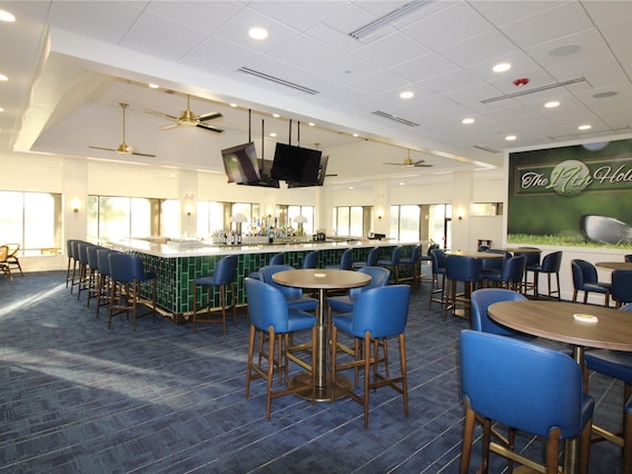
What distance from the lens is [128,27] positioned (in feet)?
11.4

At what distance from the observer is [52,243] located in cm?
1117

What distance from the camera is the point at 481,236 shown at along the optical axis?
11335 millimetres

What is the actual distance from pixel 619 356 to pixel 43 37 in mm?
5428

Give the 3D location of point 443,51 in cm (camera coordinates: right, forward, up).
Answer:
(131, 392, 192)

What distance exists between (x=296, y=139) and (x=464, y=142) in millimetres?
4669

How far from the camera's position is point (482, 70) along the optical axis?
4403 millimetres

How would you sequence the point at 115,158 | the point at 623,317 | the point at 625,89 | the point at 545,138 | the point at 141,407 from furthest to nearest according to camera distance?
the point at 115,158 → the point at 545,138 → the point at 625,89 → the point at 141,407 → the point at 623,317

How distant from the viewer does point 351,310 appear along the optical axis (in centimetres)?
330

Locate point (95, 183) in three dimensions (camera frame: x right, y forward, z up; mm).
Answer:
(-7007, 11593, 1710)

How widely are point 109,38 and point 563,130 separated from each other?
735 centimetres

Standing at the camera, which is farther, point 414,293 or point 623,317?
point 414,293

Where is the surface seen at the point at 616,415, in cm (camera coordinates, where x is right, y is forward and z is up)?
(232, 298, -138)

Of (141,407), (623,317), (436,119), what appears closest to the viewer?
(623,317)

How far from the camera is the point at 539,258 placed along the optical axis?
757 centimetres

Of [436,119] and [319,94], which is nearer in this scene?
[319,94]

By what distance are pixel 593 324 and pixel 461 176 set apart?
10454 mm

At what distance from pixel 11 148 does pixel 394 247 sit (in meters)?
9.33

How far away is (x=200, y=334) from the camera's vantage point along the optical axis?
4.67 meters

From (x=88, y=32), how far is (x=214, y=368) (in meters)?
3.48

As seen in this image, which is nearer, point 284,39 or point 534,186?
point 284,39

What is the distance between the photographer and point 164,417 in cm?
268

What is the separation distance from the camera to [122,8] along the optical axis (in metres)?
3.15
